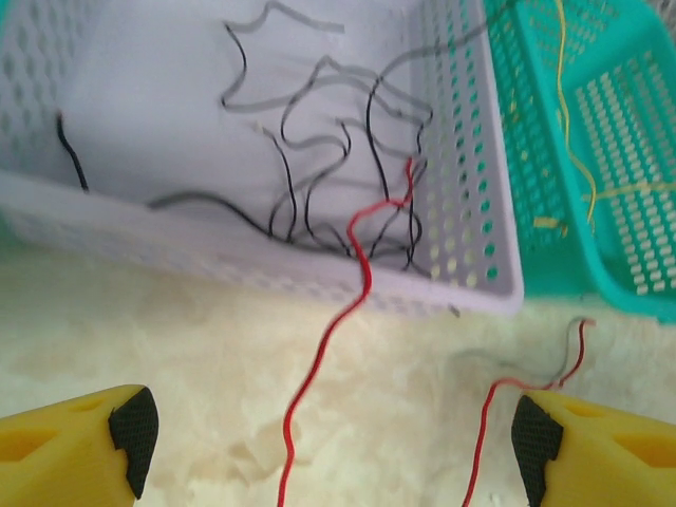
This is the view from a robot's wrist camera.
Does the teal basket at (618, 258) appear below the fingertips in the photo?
No.
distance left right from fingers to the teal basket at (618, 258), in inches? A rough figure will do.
Right: 12in.
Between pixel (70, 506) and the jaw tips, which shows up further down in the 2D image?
Pixel (70, 506).
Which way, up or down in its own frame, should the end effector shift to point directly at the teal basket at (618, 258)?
Down.
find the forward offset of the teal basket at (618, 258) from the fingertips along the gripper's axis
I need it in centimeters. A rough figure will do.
31cm.
